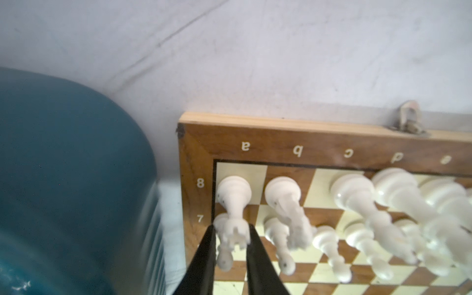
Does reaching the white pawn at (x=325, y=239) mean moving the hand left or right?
right

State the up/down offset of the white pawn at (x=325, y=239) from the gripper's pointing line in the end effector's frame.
down 0.7 cm

